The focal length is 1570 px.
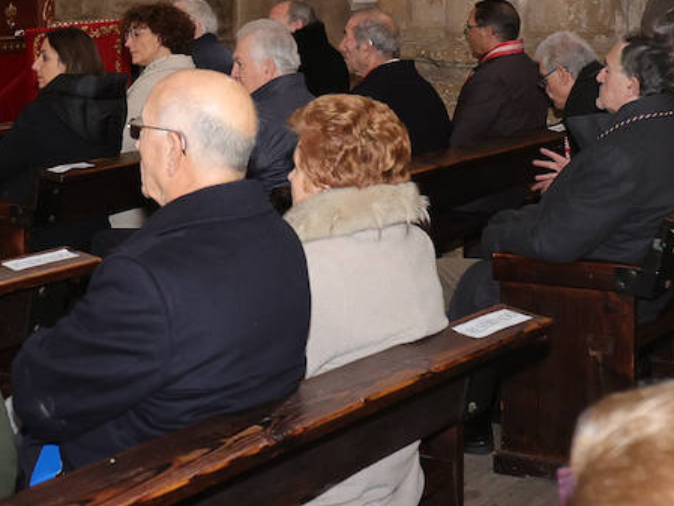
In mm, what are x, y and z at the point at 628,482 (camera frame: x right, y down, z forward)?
(175, 138, 994)

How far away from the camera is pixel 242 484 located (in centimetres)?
260

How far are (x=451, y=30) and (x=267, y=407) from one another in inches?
169

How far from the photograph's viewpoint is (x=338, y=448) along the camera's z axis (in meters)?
2.87

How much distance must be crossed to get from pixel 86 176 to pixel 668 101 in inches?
73.6

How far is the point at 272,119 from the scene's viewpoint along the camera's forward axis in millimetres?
4991

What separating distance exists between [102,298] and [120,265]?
0.06m

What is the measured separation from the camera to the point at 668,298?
457cm

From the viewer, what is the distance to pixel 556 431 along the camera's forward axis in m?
4.49

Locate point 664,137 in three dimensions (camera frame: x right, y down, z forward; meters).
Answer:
(0.87, -0.31, 4.30)

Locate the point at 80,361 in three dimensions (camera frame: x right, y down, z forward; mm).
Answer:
(-440, 185, 2683)

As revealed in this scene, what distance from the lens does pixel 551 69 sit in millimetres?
5688

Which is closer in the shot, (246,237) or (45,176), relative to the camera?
(246,237)

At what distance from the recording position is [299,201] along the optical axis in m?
3.38

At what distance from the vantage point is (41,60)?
223 inches

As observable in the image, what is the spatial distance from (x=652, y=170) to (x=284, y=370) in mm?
1755

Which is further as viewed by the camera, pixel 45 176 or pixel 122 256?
pixel 45 176

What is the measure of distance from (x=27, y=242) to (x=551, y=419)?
175cm

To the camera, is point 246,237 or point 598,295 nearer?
point 246,237

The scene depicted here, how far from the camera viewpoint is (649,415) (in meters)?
1.07

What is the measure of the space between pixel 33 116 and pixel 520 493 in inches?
86.6
